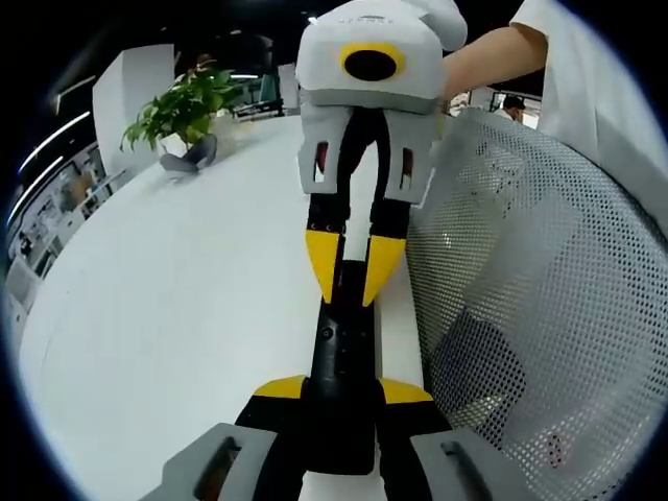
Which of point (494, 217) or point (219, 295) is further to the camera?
point (219, 295)

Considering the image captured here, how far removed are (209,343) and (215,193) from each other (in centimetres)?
29.3

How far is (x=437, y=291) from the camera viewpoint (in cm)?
18.3

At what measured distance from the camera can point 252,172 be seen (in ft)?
1.249

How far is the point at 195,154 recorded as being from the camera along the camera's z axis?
0.446m

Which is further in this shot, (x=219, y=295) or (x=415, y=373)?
(x=219, y=295)

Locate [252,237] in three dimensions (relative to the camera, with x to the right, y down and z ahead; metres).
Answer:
(-0.105, -0.035, 0.230)

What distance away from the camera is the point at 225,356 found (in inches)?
5.29

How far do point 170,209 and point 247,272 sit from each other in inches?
10.96

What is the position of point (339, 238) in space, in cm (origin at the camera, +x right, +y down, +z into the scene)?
(-0.4, -1.9, 13.9)

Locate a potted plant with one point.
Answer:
(183,110)

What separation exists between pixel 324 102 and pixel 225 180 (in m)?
0.348

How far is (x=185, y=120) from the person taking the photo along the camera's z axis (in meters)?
0.366

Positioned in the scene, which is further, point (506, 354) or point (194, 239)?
point (194, 239)

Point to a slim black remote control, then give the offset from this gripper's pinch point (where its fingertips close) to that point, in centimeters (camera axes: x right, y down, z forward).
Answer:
(341, 355), offset (0.0, 0.1, 0.0)

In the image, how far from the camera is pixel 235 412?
0.107 m

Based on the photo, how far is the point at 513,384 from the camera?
0.315 ft

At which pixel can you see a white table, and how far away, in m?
[166, 292], 0.172 m

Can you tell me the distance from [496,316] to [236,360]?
7.31 inches

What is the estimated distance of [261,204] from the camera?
0.283 m
